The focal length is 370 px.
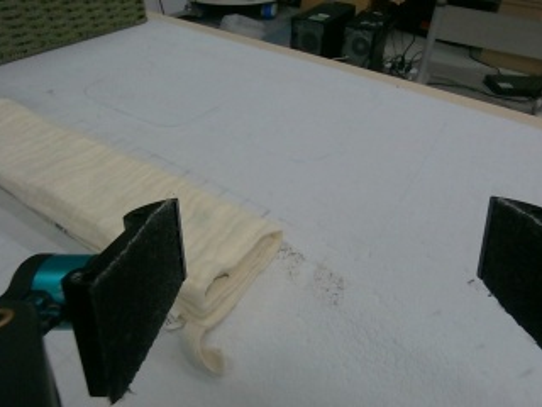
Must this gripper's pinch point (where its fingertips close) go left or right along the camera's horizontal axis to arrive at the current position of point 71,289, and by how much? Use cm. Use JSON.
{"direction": "left", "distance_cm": 4.8}

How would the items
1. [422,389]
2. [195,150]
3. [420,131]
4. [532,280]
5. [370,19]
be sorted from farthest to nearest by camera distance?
1. [370,19]
2. [420,131]
3. [195,150]
4. [422,389]
5. [532,280]

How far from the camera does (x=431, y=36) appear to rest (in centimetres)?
166.4

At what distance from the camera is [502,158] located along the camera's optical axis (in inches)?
12.46

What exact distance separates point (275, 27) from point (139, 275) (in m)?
2.906

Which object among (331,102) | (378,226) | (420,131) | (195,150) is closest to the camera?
(378,226)

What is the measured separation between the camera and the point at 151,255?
84mm

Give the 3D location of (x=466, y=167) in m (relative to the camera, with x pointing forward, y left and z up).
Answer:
(0.306, -0.168, 0.031)

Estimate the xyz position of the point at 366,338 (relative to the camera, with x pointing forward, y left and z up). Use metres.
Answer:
(0.191, -0.050, -0.071)

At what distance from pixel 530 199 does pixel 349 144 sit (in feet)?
0.496

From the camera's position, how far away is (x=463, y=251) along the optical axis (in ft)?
0.771

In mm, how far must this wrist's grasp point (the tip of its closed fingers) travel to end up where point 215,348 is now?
109

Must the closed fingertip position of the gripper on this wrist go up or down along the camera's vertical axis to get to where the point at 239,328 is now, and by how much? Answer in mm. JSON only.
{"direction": "down", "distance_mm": 59}

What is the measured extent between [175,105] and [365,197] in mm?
219

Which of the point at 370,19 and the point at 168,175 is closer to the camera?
the point at 168,175

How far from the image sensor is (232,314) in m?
0.202

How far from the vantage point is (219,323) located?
198mm

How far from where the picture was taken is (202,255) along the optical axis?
0.201 m

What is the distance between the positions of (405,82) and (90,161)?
384 mm

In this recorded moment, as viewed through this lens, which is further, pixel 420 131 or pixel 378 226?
pixel 420 131

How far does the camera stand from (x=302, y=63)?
0.471m

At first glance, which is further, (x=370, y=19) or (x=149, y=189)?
(x=370, y=19)

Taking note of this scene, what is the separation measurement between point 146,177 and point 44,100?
0.210 meters

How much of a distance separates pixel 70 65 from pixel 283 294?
408 mm

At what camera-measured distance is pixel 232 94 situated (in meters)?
0.402

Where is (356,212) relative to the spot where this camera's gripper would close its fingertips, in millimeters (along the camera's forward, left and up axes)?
(151, -46, 0)

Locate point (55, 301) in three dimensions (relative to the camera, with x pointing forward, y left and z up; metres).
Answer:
(0.071, 0.040, -0.018)
